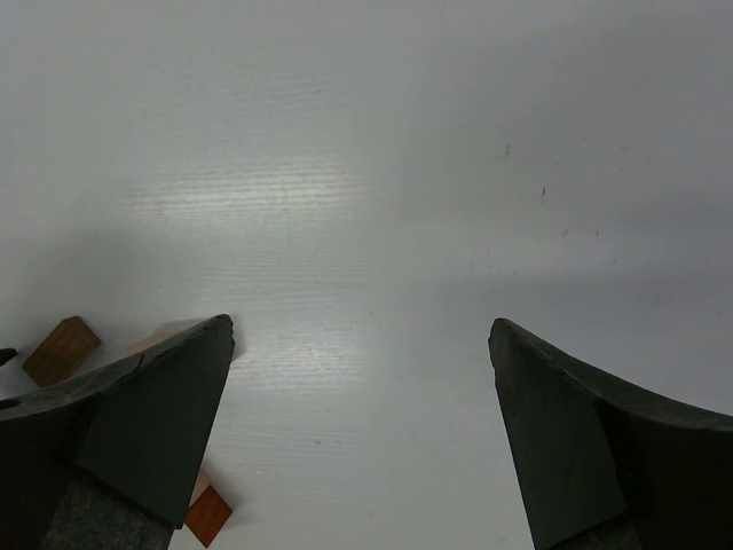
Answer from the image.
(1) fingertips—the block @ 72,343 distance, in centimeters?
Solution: 30.4 centimeters
